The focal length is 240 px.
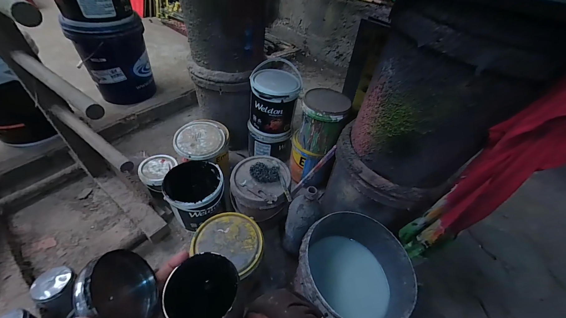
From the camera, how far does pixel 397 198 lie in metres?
0.573

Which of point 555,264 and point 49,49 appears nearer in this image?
point 555,264

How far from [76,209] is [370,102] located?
104.4 centimetres

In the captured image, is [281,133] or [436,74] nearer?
[436,74]

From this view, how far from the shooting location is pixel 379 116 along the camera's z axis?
1.647 ft

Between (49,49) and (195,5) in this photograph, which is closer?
(195,5)

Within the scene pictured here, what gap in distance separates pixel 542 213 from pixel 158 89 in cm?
189.8

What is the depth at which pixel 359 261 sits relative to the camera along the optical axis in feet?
2.180

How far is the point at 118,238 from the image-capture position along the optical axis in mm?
762

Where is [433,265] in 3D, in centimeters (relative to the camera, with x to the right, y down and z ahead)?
(50.2, 35.7, 80.0)

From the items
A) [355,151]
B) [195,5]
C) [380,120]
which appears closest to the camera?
[380,120]

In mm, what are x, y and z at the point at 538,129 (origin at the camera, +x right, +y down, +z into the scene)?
(328, -38, 307)

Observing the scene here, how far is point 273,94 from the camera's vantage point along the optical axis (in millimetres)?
787

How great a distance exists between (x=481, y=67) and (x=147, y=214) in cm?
91.0

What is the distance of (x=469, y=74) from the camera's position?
347 millimetres

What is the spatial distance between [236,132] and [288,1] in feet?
4.524

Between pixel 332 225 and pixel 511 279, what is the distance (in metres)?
0.708

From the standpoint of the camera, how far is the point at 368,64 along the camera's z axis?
0.728 metres

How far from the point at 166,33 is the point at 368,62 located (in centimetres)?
167.8

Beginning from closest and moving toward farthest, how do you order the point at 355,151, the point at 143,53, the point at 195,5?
the point at 355,151
the point at 195,5
the point at 143,53

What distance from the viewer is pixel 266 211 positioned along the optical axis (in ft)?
2.494

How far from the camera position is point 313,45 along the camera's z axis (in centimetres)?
188.9

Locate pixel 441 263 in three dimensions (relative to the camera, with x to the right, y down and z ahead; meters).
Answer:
(0.544, 0.360, 0.822)
